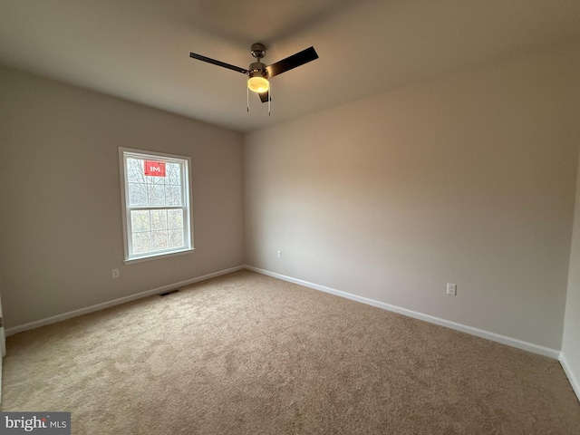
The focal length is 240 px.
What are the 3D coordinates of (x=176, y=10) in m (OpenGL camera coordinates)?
(-0.78, 1.42, -1.63)

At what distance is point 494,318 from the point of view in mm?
2326

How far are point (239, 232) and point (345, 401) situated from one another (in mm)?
3477

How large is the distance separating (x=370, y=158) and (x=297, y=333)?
2.27 metres

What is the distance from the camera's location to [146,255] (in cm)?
343

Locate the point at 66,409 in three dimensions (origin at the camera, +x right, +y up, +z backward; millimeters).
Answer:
(-1472, -1263, -1559)

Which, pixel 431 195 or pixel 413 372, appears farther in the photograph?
pixel 431 195

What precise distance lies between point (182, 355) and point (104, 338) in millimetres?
932

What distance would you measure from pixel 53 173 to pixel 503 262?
15.6 ft

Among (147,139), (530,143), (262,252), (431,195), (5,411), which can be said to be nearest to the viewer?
(5,411)

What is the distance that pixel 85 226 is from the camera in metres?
2.86

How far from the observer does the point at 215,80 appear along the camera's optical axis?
254cm

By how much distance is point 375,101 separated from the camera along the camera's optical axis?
294cm

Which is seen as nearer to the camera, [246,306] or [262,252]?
[246,306]

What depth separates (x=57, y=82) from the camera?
260 cm

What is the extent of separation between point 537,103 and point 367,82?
1494mm

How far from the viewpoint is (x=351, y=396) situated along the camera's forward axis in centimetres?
167

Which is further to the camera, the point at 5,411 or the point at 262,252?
the point at 262,252

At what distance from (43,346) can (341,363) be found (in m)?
2.76

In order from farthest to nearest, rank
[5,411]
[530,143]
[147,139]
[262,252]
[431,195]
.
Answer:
[262,252]
[147,139]
[431,195]
[530,143]
[5,411]

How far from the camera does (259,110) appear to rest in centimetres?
339

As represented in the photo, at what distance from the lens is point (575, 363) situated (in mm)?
1777

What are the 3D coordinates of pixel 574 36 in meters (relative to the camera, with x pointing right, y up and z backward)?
(2.23, 1.42, -1.86)
